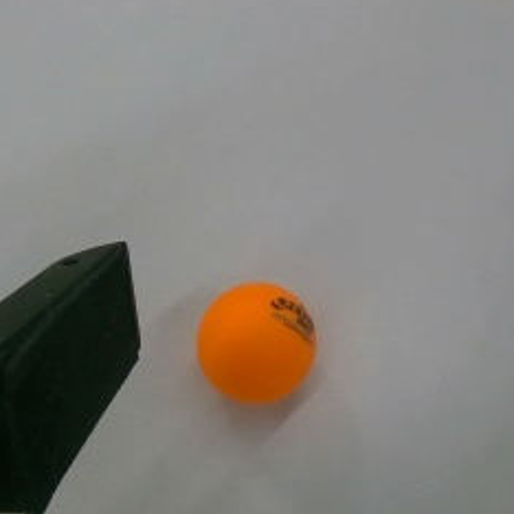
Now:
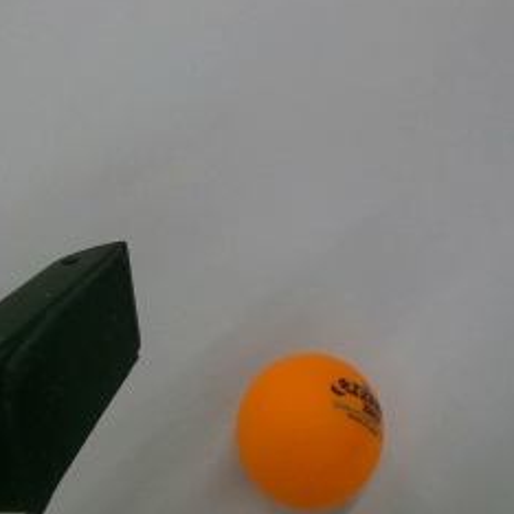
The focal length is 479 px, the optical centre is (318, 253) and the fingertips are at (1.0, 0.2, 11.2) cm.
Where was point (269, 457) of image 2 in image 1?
[222, 359]
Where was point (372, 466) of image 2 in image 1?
[306, 368]
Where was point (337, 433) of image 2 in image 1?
[275, 339]
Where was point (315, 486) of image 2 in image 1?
[258, 381]
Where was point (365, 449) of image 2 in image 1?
[299, 352]
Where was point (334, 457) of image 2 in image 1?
[274, 357]
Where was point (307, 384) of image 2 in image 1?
[253, 303]
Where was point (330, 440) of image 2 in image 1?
[270, 344]
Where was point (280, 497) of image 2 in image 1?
[231, 392]
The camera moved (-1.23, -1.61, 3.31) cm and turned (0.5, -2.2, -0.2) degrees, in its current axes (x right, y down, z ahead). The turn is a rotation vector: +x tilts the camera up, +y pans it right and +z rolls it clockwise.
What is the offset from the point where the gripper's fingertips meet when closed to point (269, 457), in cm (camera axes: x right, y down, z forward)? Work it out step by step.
In image 1: (222, 359)
Lens distortion: small
With the camera's turn undone = (222, 359) rotated by (-0.5, 2.2, 0.2) degrees = (240, 362)
Parallax in y = 362 - 457 = -95 px
Pixels from centre = 362 - 253 = 109 px
Depth = (focal length × move down - pixels from centre × move ahead) / parallax = (479 × (-1.61) - 109 × 3.31) / (-95) = (-771.19 - 360.79) / (-95) = -1131.98 / (-95) = 11.9 cm
Right of the camera = (x - centre x) × depth / focal length = (269 - 318) × 11.9 / 479 = -1.2 cm
Down from the camera = (y - centre y) × depth / focal length = (457 - 253) × 11.9 / 479 = 5.1 cm
Offset = (right, down, depth) - fingertips = (-1.2, 5.1, 11.9) - (1.0, 0.2, 11.2) = (-2.2, 4.9, 0.7) cm
Between the fingers? no
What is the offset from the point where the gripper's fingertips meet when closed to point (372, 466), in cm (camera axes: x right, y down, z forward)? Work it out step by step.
In image 1: (306, 368)
Lens distortion: small
With the camera's turn undone = (306, 368) rotated by (-0.5, 2.2, 0.2) degrees = (324, 372)
Parallax in y = 372 - 466 = -94 px
Pixels from centre = 372 - 253 = 119 px
Depth = (focal length × move down - pixels from centre × move ahead) / parallax = (479 × (-1.61) - 119 × 3.31) / (-94) = (-771.19 - 393.89) / (-94) = -1165.08 / (-94) = 12.4 cm
Right of the camera = (x - centre x) × depth / focal length = (372 - 318) × 12.4 / 479 = 1.4 cm
Down from the camera = (y - centre y) × depth / focal length = (466 - 253) × 12.4 / 479 = 5.5 cm
Offset = (right, down, depth) - fingertips = (1.4, 5.5, 12.4) - (1.0, 0.2, 11.2) = (0.4, 5.3, 1.2) cm
Between the fingers? no
